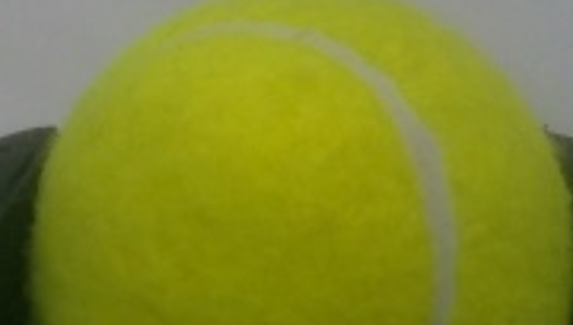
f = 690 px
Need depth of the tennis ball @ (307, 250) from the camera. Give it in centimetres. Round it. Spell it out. Six centimetres.
